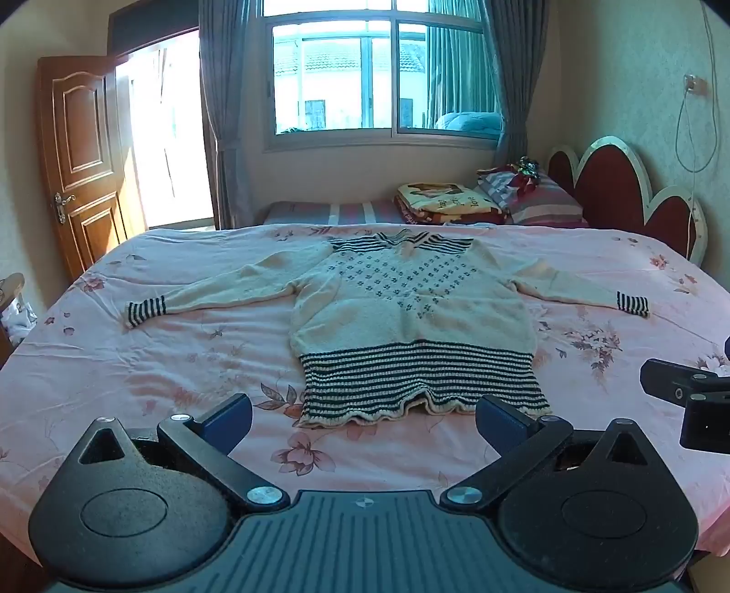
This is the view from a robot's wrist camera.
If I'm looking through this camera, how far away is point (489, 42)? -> The z-distance from the camera to point (489, 42) is 164.8 cm.
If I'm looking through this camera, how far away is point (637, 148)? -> The z-distance from the camera to point (637, 148) is 127.4 cm.
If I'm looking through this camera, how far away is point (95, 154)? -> The z-distance from the camera to point (95, 154) is 159.6 cm.
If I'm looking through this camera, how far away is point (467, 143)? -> The z-distance from the camera to point (467, 143) is 212.1 cm.
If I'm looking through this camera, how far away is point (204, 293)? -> The z-distance from the camera to point (204, 293) is 60.2 cm.
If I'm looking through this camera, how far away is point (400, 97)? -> The z-distance from the camera to point (400, 97) is 197.5 cm.
